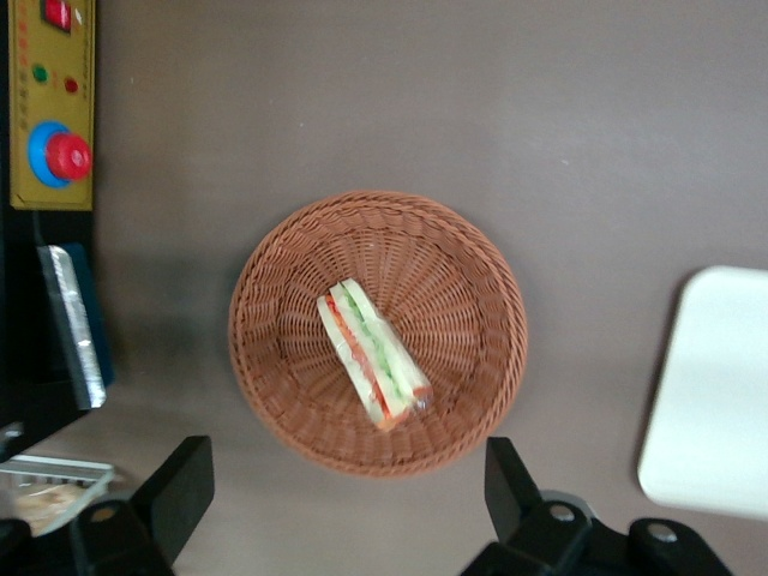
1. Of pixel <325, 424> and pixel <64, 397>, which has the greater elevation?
pixel <64, 397>
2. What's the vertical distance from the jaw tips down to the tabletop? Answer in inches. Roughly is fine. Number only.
13
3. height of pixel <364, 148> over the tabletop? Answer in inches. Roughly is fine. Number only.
0
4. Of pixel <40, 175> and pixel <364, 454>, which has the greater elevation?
pixel <40, 175>
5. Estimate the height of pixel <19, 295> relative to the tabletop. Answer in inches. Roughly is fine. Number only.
5
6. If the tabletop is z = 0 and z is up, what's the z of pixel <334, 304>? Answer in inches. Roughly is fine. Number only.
2
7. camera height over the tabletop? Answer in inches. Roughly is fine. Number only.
19
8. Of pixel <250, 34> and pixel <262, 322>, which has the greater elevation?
pixel <262, 322>
